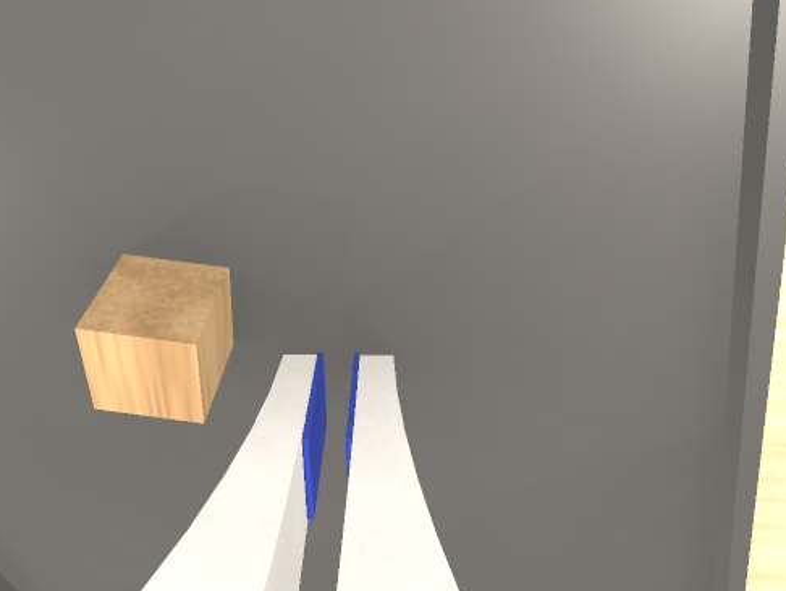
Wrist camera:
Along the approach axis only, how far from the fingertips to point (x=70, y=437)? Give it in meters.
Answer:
It's 0.018 m.
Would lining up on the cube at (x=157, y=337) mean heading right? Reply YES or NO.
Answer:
NO
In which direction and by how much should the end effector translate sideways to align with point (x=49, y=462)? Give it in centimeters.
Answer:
Approximately 7.2 cm left.
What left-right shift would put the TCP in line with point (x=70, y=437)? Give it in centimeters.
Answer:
Around 6.4 cm left.
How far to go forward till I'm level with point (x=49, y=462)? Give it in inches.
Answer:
Roughly 0.8 in ahead of the tips.
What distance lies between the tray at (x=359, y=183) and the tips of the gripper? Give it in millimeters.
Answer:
41 mm in a straight line.
